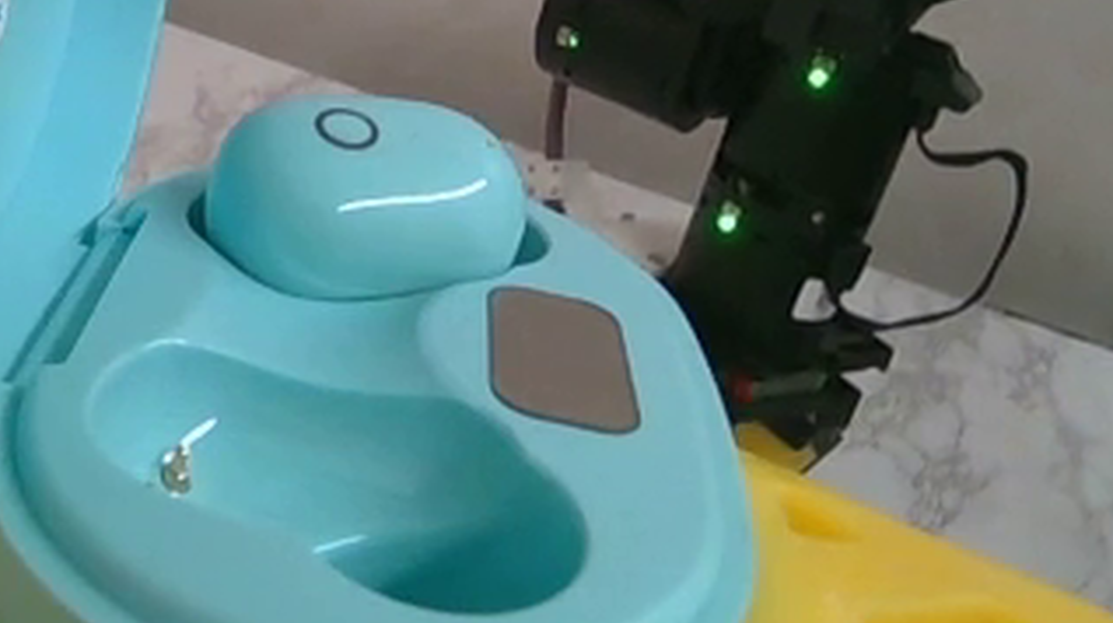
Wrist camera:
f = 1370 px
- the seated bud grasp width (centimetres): 2.2
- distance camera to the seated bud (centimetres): 9.1
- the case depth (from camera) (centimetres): 7.9
